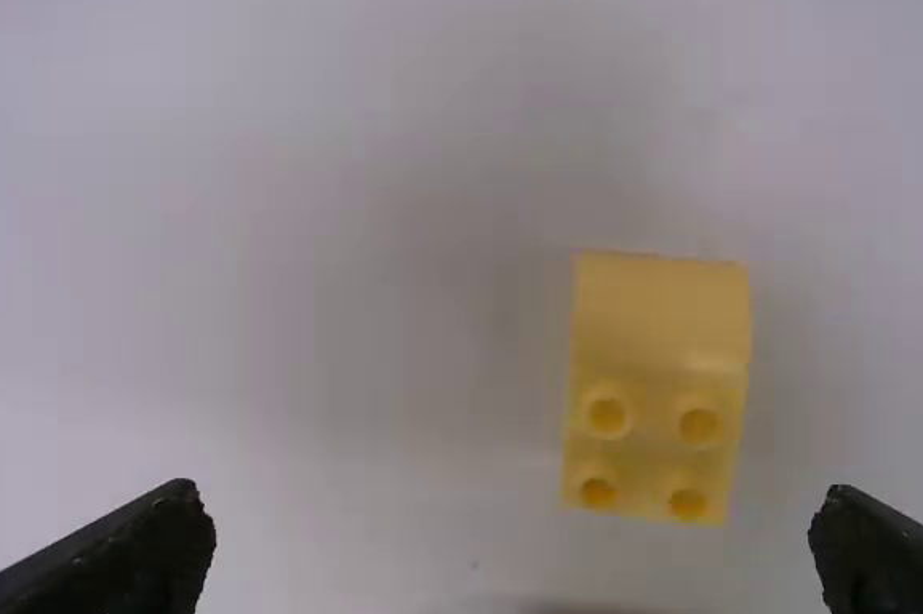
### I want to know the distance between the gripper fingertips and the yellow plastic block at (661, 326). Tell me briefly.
roughly 3.9 centimeters

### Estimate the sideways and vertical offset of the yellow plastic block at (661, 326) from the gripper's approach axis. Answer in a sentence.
It's 2.5 centimeters right and 2.2 centimeters up in the gripper's frame.

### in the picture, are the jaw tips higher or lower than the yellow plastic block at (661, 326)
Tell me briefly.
The jaw tips are lower in the picture.

